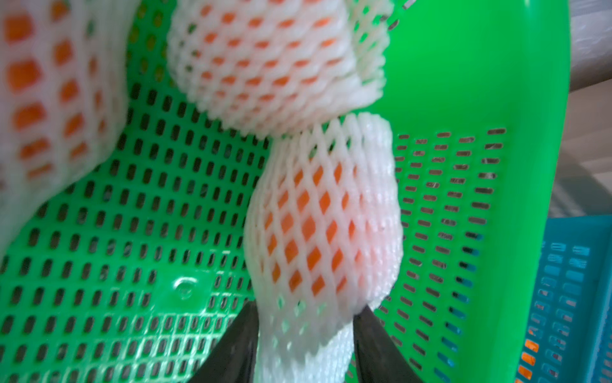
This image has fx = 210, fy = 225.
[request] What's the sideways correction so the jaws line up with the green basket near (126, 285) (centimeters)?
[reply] 9 centimeters left
